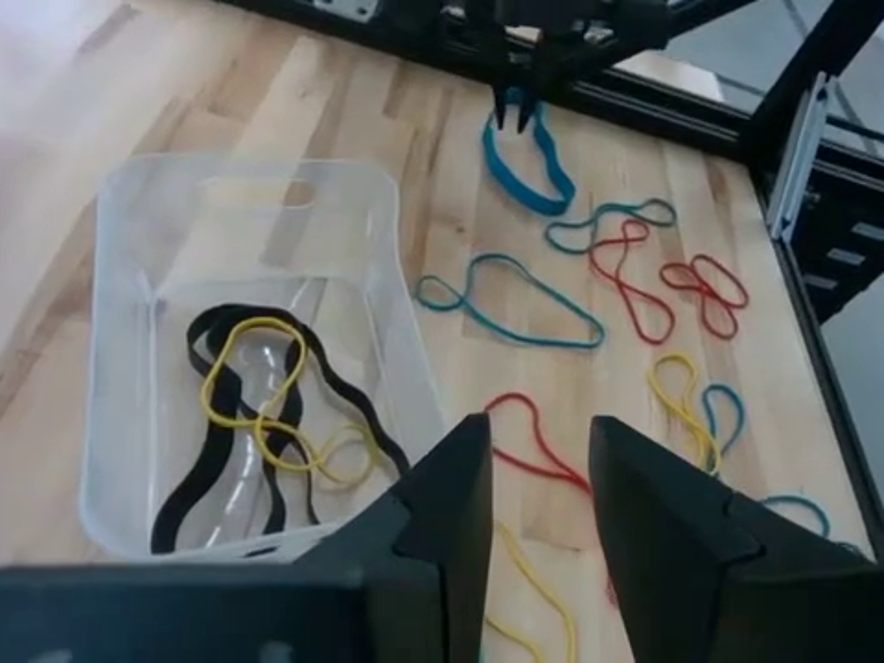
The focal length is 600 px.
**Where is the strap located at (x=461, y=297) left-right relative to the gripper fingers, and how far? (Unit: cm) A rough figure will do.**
About 3 cm left, I think.

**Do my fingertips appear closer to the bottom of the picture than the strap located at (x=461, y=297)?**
Yes.

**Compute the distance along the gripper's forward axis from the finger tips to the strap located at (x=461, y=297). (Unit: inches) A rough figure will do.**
Still 11 in.

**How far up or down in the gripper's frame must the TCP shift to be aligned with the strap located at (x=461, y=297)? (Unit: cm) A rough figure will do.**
Move the gripper 5 cm down.

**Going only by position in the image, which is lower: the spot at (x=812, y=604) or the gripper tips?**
The spot at (x=812, y=604) is lower in the image.

